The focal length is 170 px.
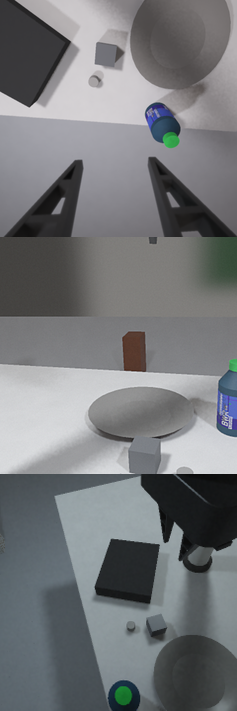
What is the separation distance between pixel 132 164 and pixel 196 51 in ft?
3.997

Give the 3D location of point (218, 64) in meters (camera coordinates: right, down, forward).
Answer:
(0.237, -0.128, 0.384)

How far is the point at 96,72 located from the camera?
38.6 cm

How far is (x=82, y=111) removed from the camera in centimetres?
43.1

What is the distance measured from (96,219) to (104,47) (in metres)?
1.915

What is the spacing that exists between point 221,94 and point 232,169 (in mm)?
1461

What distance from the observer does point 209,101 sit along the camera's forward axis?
0.428 m

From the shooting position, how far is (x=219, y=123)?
46.0 cm

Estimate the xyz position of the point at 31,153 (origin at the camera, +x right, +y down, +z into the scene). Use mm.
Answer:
(-699, 282, 1364)

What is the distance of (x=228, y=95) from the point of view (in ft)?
1.381

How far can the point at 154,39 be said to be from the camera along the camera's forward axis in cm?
35.2

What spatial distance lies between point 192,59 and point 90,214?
182.9 centimetres

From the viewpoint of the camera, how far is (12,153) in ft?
4.450

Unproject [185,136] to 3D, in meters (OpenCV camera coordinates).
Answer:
(0.548, 0.142, 1.332)

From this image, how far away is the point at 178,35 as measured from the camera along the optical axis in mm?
350

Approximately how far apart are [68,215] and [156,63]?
0.369m

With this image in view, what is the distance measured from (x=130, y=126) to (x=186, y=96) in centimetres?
86.9

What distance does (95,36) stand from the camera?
35.2 centimetres
